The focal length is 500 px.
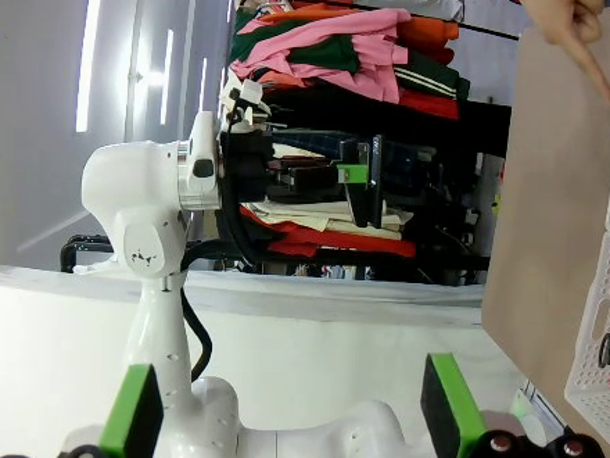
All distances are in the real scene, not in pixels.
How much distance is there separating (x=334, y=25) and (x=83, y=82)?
163.8 cm

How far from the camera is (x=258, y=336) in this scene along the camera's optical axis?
1.790 meters

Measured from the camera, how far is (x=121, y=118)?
327.2 centimetres

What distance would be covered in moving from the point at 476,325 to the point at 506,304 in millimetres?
1167

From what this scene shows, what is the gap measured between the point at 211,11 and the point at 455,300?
13.695 feet

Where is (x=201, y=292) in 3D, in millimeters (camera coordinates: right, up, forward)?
(-406, -249, 1940)

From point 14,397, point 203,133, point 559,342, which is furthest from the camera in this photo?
point 14,397

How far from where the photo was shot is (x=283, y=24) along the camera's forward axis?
1.765 metres

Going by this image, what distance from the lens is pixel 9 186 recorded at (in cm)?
191.6

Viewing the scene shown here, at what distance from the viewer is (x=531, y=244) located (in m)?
0.803

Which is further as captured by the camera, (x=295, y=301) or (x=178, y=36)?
(x=178, y=36)

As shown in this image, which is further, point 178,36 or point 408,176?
point 178,36

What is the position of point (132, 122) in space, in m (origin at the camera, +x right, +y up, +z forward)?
(-1.276, 0.787, 3.516)

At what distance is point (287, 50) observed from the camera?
1709 millimetres

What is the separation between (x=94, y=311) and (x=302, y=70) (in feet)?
3.605

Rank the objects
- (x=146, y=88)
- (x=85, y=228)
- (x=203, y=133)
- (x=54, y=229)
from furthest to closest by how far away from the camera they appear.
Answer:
(x=146, y=88) → (x=85, y=228) → (x=54, y=229) → (x=203, y=133)

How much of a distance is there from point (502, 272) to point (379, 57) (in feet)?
3.440

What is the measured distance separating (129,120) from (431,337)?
2.665m

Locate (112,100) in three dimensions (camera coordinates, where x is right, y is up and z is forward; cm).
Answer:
(-126.1, 84.7, 307.1)

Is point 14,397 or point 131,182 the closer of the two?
point 131,182

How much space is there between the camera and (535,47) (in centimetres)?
79.5

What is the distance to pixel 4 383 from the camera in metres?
1.567

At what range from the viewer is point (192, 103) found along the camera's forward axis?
4.942 meters
